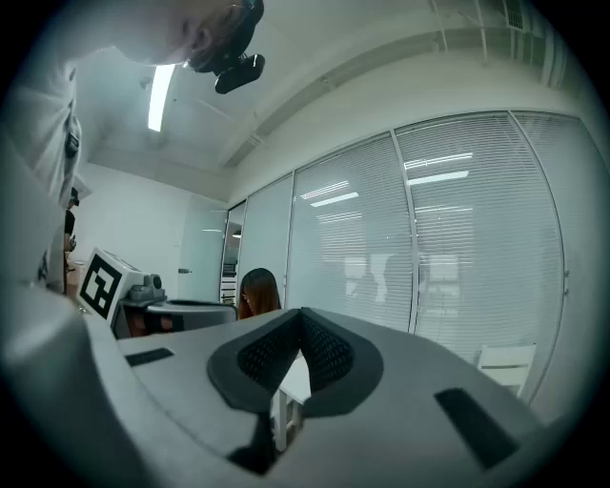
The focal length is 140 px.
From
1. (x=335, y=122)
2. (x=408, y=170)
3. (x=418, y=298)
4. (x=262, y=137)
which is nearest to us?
(x=418, y=298)

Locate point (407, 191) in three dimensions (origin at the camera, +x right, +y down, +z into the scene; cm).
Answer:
(70.0, -34.5, 84.4)

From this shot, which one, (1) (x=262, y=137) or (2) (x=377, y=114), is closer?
(2) (x=377, y=114)

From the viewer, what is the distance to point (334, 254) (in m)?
1.15

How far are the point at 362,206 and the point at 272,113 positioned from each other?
2107 mm

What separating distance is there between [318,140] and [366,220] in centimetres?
118.8

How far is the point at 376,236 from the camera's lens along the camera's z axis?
0.95 m

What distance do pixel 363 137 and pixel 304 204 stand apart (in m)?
0.86

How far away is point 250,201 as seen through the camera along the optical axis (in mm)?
2278

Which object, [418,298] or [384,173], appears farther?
[384,173]

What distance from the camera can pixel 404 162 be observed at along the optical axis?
2.859ft

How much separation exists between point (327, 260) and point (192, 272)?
8.428 ft

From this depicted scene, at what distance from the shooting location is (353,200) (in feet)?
3.67

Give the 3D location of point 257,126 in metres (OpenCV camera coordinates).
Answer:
(-0.814, -1.952, 1.998)

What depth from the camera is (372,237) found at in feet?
3.19

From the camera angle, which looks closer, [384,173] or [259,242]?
[384,173]

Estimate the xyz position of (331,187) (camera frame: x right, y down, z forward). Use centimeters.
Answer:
(23.5, -50.0, 127.8)

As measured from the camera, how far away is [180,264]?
6.857 ft

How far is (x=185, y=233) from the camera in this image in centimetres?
220.6

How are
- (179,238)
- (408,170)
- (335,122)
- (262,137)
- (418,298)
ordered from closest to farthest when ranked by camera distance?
(418,298)
(408,170)
(335,122)
(179,238)
(262,137)

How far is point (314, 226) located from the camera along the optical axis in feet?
4.35

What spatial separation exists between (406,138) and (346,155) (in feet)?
1.81

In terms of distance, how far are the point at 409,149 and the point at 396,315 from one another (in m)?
1.21
